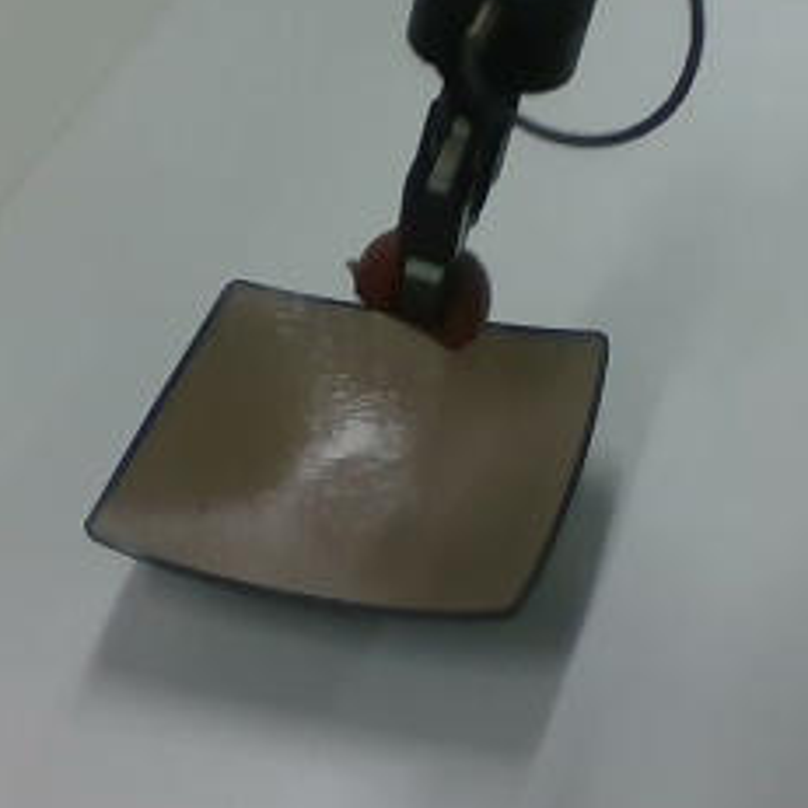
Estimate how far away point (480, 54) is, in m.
0.867
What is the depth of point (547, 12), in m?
0.858
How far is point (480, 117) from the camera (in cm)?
88.1
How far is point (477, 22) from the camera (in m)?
0.863
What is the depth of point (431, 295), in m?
0.947
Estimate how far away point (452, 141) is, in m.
0.883
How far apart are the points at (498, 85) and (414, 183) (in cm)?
5.3
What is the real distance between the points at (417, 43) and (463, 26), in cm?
2.7
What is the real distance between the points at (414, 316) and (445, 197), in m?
0.096
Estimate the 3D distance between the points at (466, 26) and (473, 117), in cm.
4.0
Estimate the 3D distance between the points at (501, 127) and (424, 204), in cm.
5.2
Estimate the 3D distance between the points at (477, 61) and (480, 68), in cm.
0.3
